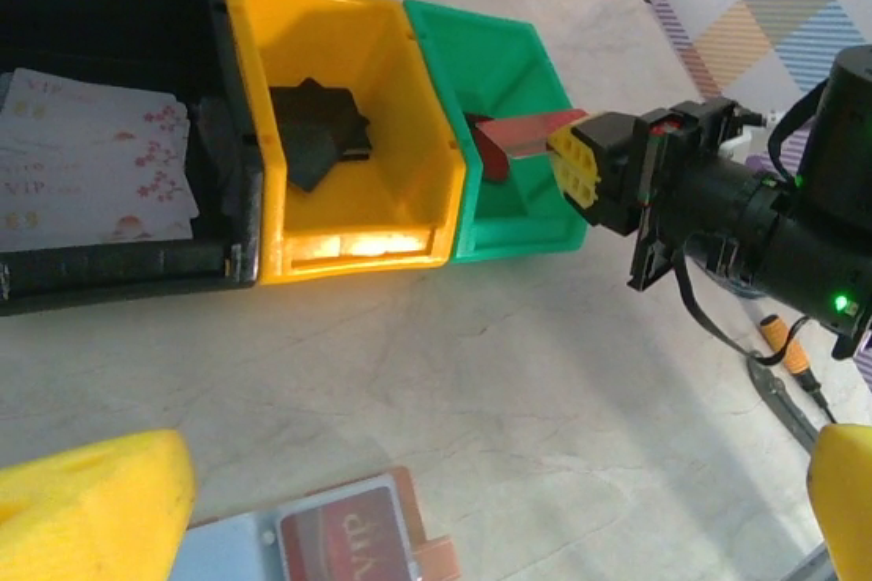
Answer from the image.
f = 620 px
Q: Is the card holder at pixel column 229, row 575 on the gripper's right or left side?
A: Left, as far as I can tell.
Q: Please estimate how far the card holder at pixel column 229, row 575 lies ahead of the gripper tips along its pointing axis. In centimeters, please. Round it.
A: About 11 centimeters.
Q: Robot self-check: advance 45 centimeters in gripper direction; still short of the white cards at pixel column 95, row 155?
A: no
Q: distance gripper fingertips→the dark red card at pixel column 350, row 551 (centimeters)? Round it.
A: Approximately 25 centimeters.
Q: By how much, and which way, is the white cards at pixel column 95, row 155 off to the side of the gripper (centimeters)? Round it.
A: Close to 22 centimeters to the left.
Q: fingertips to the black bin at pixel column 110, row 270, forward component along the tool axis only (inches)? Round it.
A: 7 inches.
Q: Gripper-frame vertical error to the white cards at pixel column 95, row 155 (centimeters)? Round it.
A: The up/down offset of the white cards at pixel column 95, row 155 from the tool axis, in the gripper's own frame, is 4 centimeters down.
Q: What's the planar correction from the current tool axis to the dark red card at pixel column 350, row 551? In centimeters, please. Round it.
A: It's 7 centimeters to the left and 20 centimeters down.
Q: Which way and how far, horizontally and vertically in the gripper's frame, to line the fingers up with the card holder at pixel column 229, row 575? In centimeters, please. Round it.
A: Aligning the claw with the card holder at pixel column 229, row 575 in the end effector's frame takes 12 centimeters to the left and 18 centimeters down.
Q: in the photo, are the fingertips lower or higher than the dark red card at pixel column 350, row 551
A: In the photo, the fingertips appear higher than the dark red card at pixel column 350, row 551.
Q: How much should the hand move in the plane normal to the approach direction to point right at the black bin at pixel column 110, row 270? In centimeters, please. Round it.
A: Aligning the claw with the black bin at pixel column 110, row 270 in gripper coordinates takes 17 centimeters to the left and 7 centimeters down.
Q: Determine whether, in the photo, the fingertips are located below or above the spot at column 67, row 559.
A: In the photo, the fingertips are above the spot at column 67, row 559.
